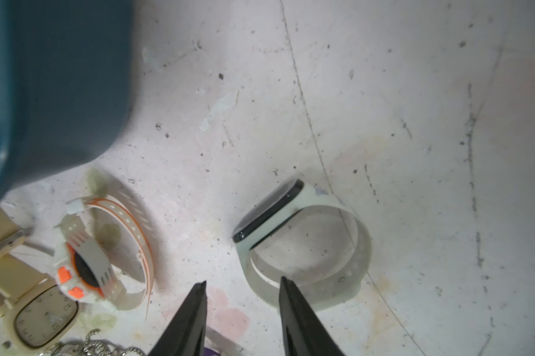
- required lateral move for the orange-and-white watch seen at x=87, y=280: left
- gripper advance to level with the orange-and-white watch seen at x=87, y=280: 0.010 m
